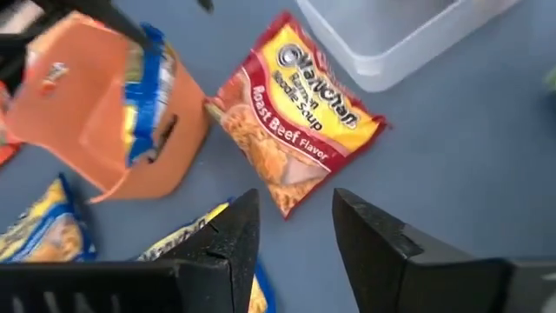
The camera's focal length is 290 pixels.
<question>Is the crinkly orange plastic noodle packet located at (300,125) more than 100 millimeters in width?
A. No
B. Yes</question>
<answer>B</answer>
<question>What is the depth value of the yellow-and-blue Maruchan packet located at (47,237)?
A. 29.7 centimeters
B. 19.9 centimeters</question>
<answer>A</answer>
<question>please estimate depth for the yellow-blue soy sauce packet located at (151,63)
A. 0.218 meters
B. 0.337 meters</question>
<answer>A</answer>
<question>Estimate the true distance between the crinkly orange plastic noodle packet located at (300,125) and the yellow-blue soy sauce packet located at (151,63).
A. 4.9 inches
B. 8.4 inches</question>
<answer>A</answer>
